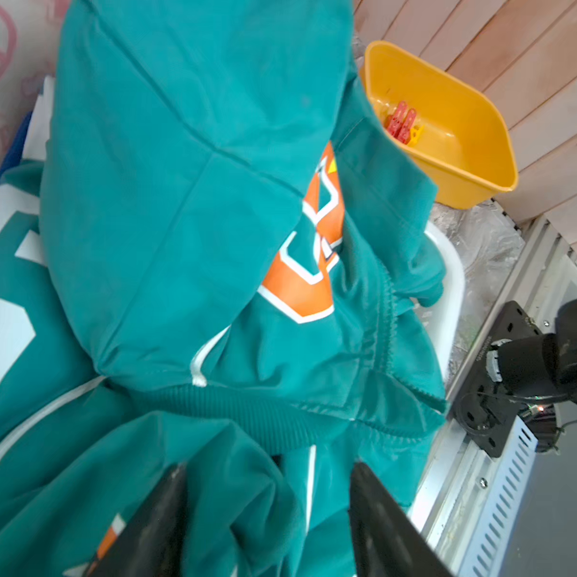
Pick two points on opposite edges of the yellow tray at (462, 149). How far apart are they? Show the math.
Physical size: about 23.1 cm
Edges: (383, 41), (496, 194)
Size in the image = sqrt((496 - 383)^2 + (194 - 41)^2) = 190 px
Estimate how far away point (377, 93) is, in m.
0.461
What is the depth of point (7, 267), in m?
0.121
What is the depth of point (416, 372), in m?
0.208
